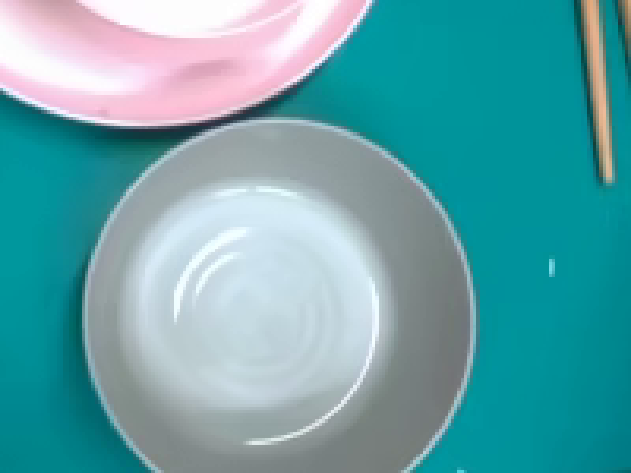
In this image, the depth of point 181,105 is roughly 34 centimetres.
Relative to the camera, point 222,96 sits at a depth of 34 centimetres.
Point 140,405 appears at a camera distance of 33 centimetres.
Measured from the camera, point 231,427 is 35 centimetres away.
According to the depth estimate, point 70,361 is 34 centimetres from the camera.
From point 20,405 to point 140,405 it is 4 centimetres.
